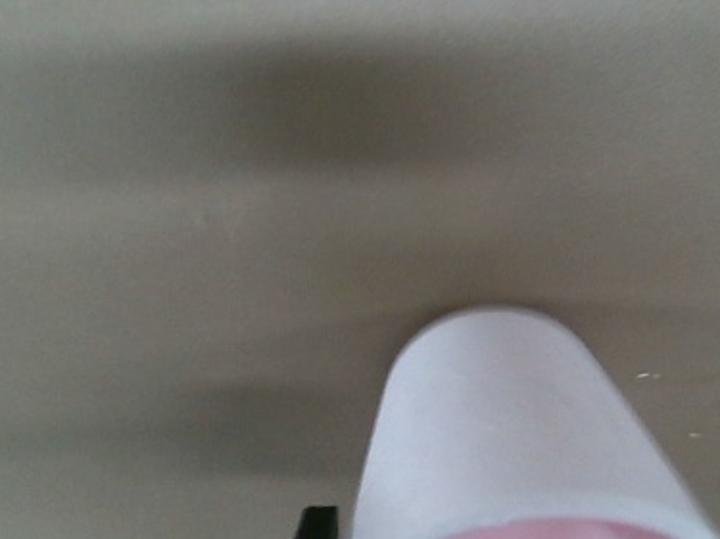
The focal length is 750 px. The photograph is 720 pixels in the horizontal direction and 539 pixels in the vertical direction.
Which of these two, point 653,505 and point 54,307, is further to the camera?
point 54,307

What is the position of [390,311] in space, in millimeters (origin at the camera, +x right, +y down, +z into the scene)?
(8, 11, 195)

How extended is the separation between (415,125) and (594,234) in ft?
0.173

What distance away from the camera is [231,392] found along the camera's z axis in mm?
206

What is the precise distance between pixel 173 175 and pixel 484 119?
0.076 m

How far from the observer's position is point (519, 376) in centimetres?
15.6

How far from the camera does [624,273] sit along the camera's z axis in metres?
0.188

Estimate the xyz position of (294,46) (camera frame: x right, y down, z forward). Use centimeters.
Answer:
(-1.5, -5.1, 17.0)

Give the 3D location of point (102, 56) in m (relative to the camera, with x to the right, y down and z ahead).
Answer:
(-0.059, -0.049, 0.173)

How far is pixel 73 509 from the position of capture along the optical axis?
22.4 centimetres

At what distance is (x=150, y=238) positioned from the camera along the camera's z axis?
0.190 metres

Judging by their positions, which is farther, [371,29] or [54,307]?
[54,307]

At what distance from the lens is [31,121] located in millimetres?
179

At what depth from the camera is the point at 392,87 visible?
17.2 cm

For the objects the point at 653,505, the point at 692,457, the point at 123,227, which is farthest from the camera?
the point at 692,457

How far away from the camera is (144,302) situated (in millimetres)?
196

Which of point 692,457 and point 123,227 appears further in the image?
point 692,457

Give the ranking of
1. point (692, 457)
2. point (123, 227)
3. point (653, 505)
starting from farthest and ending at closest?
point (692, 457) → point (123, 227) → point (653, 505)

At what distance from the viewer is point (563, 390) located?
6.01 inches

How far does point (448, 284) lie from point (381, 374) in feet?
0.105

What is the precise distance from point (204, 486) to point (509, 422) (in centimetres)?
11.4

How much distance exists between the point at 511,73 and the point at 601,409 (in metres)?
0.078

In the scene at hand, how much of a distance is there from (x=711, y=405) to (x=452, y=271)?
84mm
